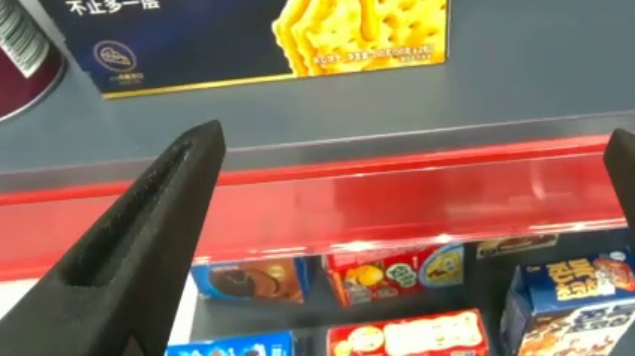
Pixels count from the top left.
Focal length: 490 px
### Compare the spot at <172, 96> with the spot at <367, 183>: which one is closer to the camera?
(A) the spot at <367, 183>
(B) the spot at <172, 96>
A

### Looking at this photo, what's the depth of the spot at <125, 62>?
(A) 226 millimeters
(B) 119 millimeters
A

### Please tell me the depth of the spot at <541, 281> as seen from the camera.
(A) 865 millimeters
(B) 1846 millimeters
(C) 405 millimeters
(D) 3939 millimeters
C

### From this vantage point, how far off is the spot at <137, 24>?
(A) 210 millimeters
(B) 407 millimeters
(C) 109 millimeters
A

